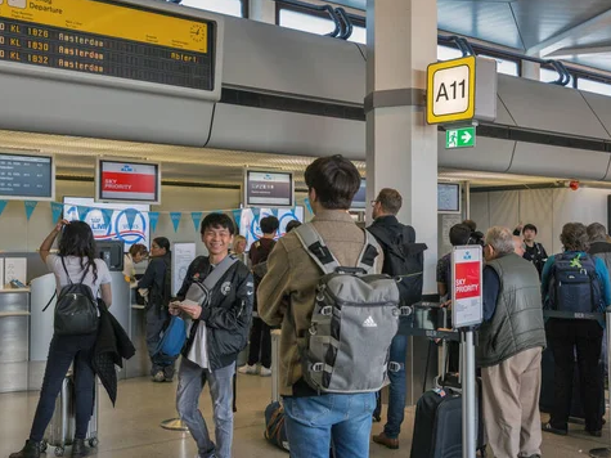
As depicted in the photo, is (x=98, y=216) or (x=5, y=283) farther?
(x=98, y=216)

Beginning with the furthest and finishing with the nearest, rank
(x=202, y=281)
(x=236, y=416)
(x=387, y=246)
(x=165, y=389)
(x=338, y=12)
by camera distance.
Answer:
1. (x=338, y=12)
2. (x=165, y=389)
3. (x=236, y=416)
4. (x=387, y=246)
5. (x=202, y=281)

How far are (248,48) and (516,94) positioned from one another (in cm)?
445

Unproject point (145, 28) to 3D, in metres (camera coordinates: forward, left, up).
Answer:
(6.38, 1.38, 1.73)

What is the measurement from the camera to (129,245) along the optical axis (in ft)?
39.8

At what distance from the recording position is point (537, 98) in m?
10.6

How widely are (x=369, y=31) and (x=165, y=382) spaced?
3.91 m

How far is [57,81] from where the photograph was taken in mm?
5965

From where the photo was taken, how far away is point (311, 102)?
7.80 metres

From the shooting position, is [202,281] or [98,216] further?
[98,216]

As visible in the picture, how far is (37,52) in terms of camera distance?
19.0 ft

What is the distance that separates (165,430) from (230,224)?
2161 millimetres

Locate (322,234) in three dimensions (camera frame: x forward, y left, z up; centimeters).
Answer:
(258, -6, -2)

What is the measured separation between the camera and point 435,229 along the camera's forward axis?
603 cm

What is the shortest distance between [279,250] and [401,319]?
211cm

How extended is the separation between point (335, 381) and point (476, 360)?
236 centimetres

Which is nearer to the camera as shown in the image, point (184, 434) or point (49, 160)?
point (184, 434)

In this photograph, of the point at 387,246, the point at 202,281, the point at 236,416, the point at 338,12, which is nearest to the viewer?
the point at 202,281

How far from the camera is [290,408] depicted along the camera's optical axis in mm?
2514

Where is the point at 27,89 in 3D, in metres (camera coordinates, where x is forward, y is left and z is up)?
(5.82, 2.20, 1.11)

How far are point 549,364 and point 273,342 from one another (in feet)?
7.90

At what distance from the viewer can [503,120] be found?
9843 millimetres

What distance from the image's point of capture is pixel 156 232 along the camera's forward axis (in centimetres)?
1261
